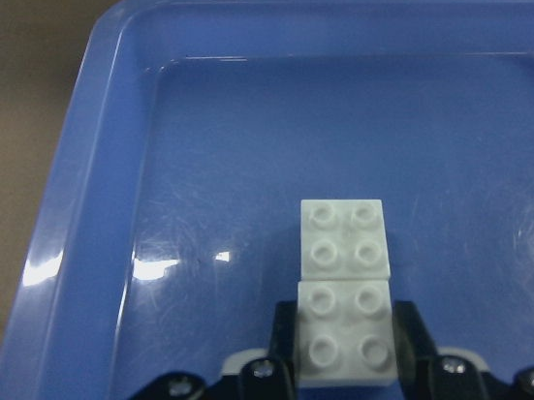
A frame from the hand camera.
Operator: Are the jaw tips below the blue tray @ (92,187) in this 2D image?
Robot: Yes.
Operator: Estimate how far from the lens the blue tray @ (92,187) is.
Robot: 170 millimeters.
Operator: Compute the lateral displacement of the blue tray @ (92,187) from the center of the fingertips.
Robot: Left 95 millimeters.
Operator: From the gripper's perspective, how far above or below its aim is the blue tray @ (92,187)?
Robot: Up 50 millimeters.
